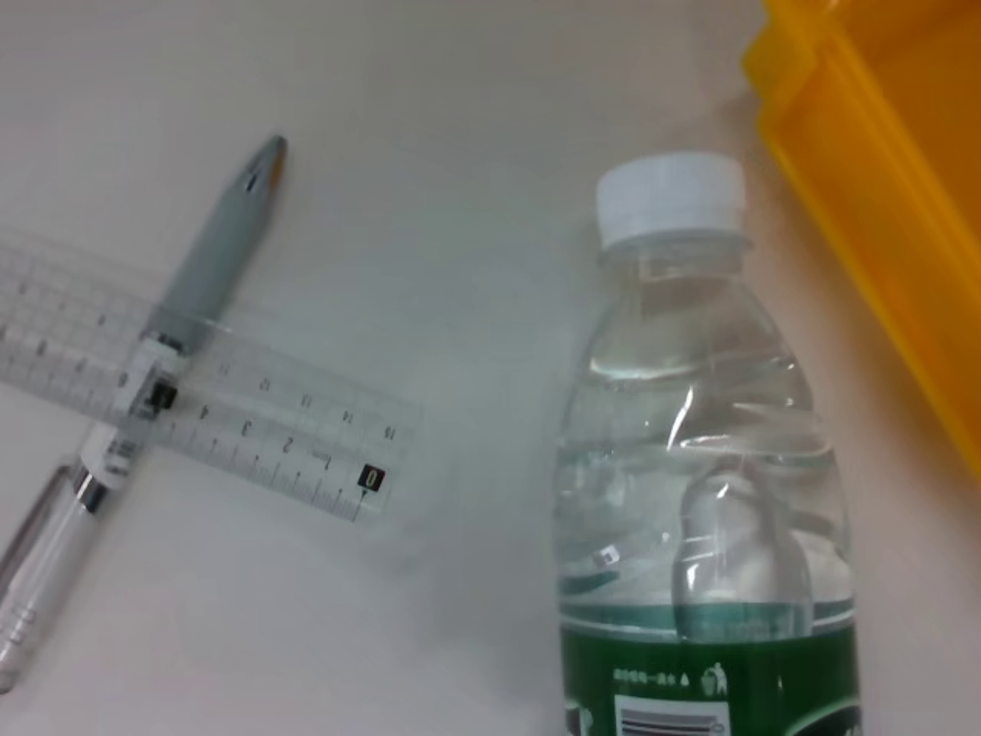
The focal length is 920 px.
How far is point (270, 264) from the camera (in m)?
0.22
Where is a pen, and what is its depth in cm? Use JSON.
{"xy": [200, 284], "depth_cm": 21.5}
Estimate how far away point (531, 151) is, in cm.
23.3
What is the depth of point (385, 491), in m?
0.22
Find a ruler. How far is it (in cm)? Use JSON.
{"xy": [230, 407], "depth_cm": 21.3}
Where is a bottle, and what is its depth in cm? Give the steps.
Pixel: (698, 506)
Opposite edges: (555, 458), (825, 439)
Apparent size = sqrt((825 - 555)^2 + (458 - 439)^2) = 271 px
Real size: about 5.8 cm
Depth = focal length * real size / apparent size = 920 * 5.8 / 271 = 19.7 cm
